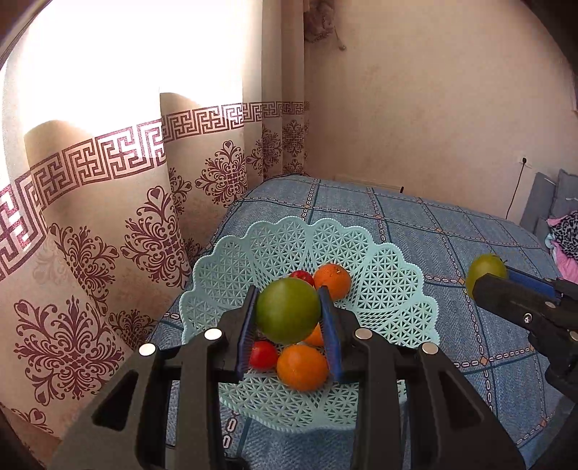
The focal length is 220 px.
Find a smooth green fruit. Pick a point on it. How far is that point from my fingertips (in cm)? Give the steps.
Where the fingertips would meet: at (286, 295), depth ≈ 13.1 cm
Smooth green fruit: at (288, 306), depth ≈ 9.9 cm
Forward = object depth - fingertip depth = 9.9 - 13.1 = -3.2 cm
Right of the fingertips ≈ 0.1 cm
Down from the fingertips ≈ -0.3 cm
Distance = sqrt(forward^2 + right^2 + down^2) = sqrt((-3.2)^2 + 0.1^2 + (-0.3)^2) = 3.2 cm
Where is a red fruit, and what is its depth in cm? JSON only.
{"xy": [263, 354], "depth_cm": 15.4}
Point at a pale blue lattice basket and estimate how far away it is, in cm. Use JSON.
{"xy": [388, 300], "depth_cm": 20.6}
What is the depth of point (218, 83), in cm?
31.8
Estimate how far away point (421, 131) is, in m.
0.971
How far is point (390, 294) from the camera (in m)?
0.209
